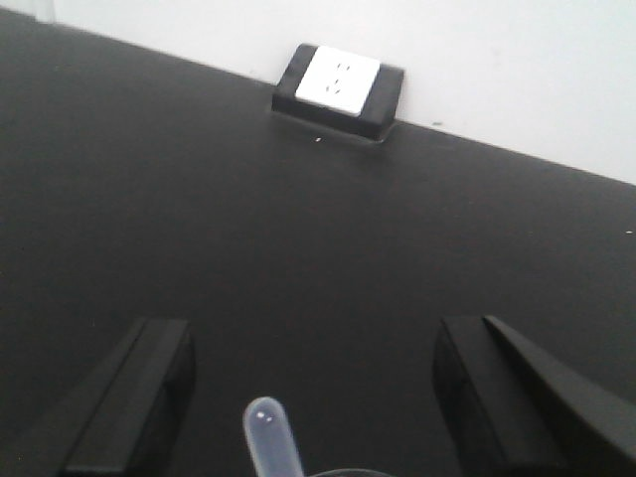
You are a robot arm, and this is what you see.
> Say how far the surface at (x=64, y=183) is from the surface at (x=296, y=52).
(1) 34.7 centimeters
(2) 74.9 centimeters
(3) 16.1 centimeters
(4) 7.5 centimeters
(1)
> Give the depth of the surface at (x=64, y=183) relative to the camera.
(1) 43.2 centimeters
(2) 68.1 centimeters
(1)
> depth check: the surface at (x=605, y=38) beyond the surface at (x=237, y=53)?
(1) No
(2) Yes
(1)
